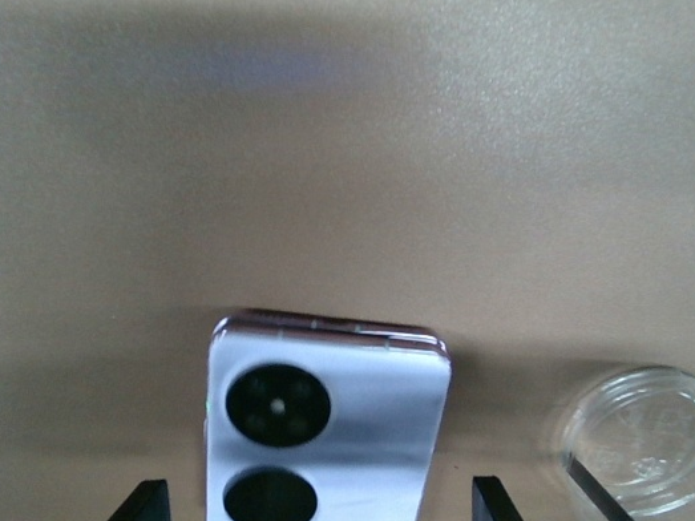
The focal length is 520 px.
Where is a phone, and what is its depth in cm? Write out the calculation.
Pixel: (327, 404)
Edges: (206, 426), (435, 435)
Apparent span = √((435 - 206)² + (435 - 426)²) = 229 px
Physical span ≈ 7.2 cm
Distance from the camera = focal length × physical span / apparent span = 520 × 7.2 / 229 = 16.3 cm
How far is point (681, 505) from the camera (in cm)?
19.1
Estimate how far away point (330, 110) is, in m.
0.14
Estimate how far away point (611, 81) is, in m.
0.14
